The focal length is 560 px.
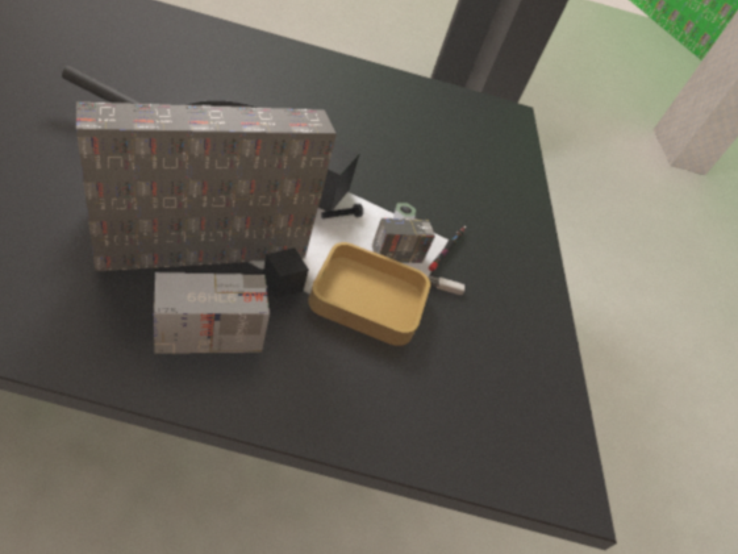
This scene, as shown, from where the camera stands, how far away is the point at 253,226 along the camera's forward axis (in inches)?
28.22

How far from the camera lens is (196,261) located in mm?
728

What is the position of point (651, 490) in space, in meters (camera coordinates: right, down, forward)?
(0.738, 0.559, 1.519)

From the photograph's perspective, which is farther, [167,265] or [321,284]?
[321,284]

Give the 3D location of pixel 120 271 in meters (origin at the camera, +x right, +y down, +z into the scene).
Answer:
(-0.321, -0.007, 0.696)

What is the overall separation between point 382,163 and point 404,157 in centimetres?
5.8

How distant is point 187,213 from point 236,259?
10.9 centimetres

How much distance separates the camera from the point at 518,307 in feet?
2.776

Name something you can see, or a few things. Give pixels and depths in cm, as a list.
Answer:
- cube [284, 273]: 70.7 cm
- box [209, 313]: 59.7 cm

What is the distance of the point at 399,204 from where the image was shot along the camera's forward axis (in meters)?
0.915

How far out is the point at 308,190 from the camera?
702mm

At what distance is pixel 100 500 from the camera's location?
3.692 feet

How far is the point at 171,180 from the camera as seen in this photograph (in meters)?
0.622

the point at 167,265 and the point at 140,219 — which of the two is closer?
the point at 140,219

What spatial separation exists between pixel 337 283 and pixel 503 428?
284 mm

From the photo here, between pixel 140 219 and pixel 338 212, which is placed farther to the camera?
pixel 338 212

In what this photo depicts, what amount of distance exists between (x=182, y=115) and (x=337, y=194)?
12.26 inches

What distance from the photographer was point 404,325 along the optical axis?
75.3 cm
